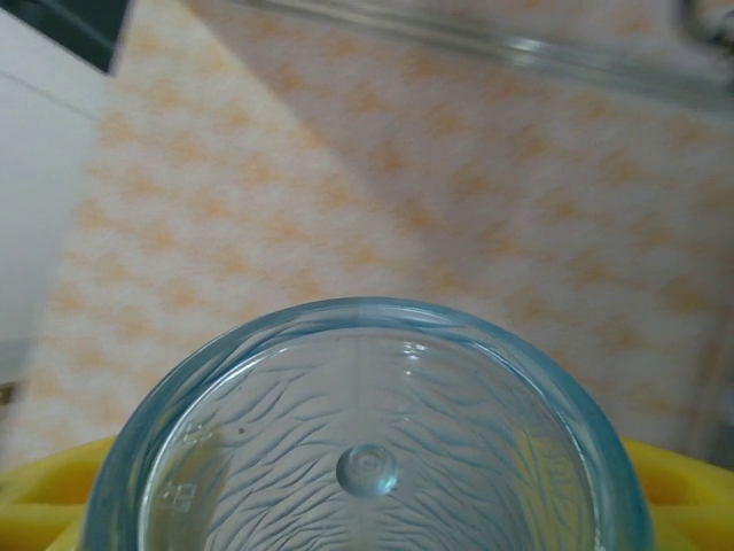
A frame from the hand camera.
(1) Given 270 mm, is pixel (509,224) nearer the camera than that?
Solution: no
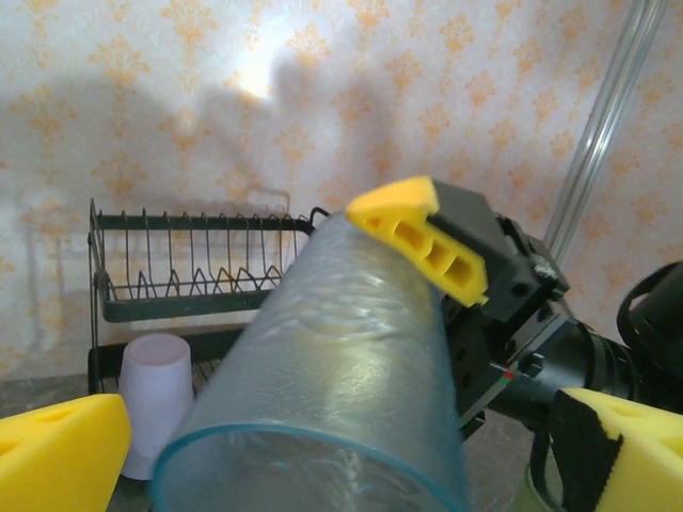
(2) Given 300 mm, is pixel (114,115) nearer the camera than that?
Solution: no
